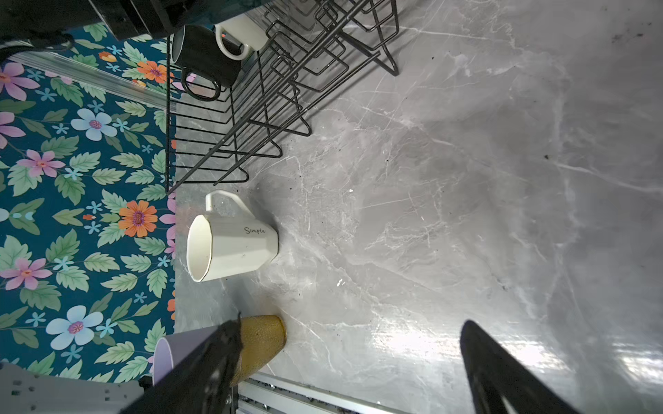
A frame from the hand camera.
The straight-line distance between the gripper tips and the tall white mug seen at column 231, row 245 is 26.5 centimeters.
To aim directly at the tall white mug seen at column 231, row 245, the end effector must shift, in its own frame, down.
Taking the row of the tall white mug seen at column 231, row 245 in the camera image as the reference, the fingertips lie below it.
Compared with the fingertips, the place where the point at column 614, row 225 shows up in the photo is higher.
